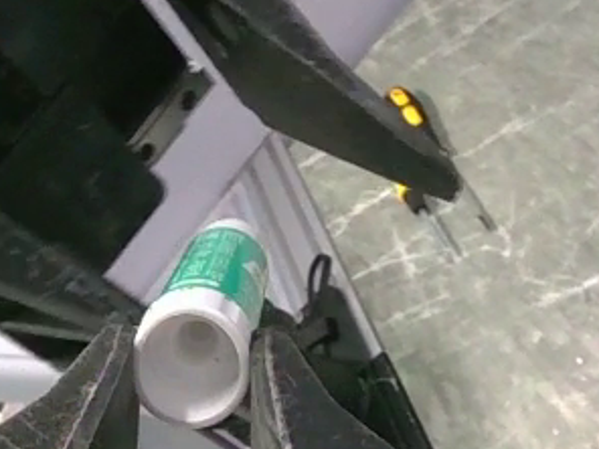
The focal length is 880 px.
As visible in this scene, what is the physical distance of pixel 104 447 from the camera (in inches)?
3.48

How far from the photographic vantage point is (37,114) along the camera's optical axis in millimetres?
215

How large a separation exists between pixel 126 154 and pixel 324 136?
54 mm

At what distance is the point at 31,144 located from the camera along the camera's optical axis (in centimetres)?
21.3

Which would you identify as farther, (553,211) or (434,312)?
(434,312)

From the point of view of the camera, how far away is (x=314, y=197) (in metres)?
0.78

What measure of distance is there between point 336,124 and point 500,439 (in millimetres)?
394

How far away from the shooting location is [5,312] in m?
0.21

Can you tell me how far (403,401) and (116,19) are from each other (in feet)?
1.51

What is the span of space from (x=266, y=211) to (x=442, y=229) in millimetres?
217

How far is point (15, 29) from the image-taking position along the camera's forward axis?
199mm

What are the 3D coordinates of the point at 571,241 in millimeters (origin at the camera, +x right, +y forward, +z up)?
(170, 566, -11)

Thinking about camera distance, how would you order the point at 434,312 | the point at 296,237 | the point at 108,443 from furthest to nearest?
the point at 296,237, the point at 434,312, the point at 108,443

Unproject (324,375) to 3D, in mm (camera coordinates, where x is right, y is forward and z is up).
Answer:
(18, 656, -112)

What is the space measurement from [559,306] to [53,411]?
498 millimetres

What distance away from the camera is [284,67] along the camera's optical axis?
209mm

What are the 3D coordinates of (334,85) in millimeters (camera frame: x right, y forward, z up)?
(8, 203, 32)

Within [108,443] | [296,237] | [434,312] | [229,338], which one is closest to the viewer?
[108,443]

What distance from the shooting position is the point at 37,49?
0.20 m

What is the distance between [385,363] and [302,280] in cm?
12.8

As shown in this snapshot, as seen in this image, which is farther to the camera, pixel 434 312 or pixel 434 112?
pixel 434 112

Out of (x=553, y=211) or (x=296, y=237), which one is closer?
(x=553, y=211)

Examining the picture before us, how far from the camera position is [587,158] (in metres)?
0.58
